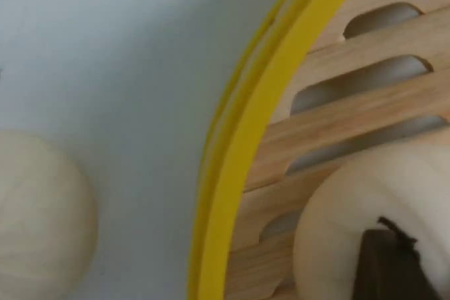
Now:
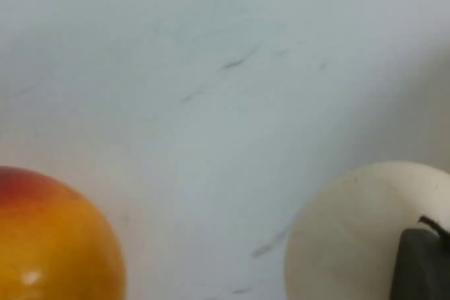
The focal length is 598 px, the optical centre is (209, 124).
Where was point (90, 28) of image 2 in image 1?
out of view
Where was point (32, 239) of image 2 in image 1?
out of view
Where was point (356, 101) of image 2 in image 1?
[74, 106]
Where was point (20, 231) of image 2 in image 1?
out of view
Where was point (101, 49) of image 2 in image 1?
out of view
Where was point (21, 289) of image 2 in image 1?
out of view
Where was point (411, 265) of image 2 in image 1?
on the gripper
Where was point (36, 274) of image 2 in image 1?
out of view
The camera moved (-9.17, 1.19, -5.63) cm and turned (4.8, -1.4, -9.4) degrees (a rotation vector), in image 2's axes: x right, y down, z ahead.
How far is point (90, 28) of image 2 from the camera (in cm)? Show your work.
Match in image 1: out of view, so can't triangulate
Depth by eye ≈ 23.3 cm
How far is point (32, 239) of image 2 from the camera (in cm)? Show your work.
Match in image 1: out of view, so can't triangulate
Depth by eye ≈ 18.0 cm
